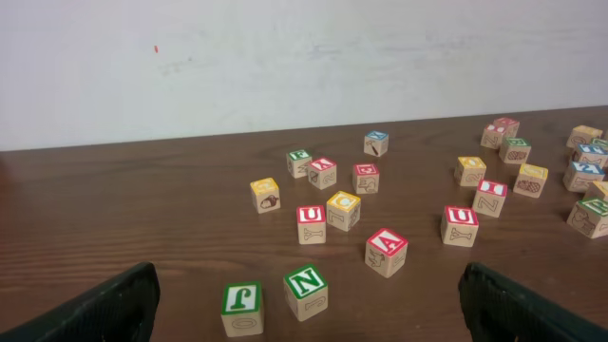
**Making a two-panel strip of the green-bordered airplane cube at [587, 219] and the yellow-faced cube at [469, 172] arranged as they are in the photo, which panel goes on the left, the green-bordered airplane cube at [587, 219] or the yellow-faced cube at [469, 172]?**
the yellow-faced cube

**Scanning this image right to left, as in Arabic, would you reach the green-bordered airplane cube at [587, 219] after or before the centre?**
before

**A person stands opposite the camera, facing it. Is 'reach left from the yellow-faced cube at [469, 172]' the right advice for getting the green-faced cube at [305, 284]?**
no

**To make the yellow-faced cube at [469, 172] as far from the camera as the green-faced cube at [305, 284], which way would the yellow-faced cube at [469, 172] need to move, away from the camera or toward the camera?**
toward the camera

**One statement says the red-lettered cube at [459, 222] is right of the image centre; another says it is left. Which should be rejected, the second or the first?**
the second

